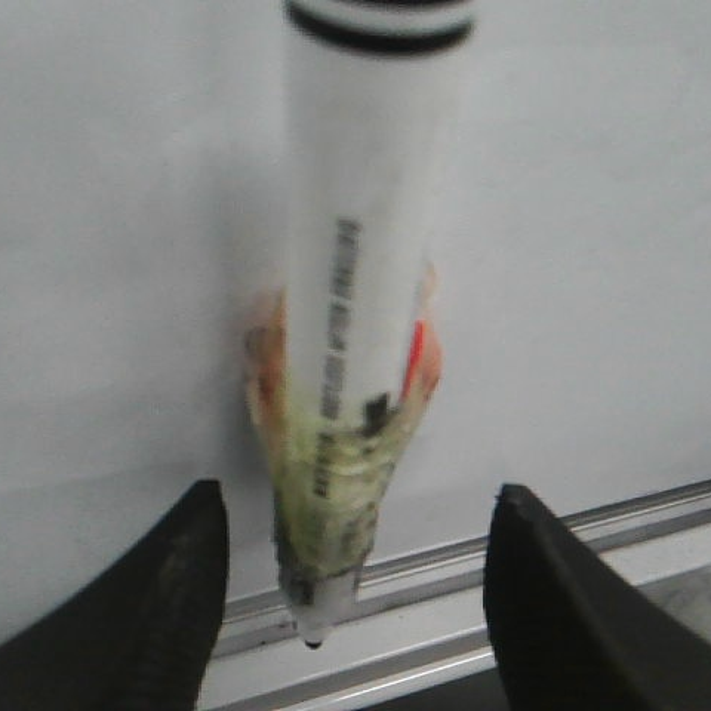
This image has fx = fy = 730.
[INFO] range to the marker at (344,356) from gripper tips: 4.4 centimeters
